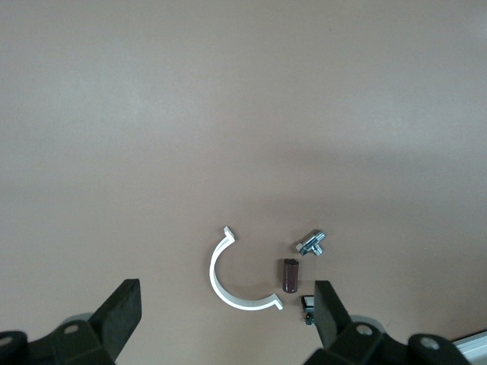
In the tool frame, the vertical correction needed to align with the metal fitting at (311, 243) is 8.5 cm down.
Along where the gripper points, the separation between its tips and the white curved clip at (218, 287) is 40.1 cm.
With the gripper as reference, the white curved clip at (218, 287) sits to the left.
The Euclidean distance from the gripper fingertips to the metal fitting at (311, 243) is 43.0 cm.
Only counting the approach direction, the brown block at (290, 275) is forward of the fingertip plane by 39.9 cm.
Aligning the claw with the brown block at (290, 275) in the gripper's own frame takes 9.6 cm to the right and 14.9 cm down.
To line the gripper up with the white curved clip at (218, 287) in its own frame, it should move 4.5 cm to the left and 17.3 cm down.
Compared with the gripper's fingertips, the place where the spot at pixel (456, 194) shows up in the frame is higher.
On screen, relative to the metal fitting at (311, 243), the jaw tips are lower.
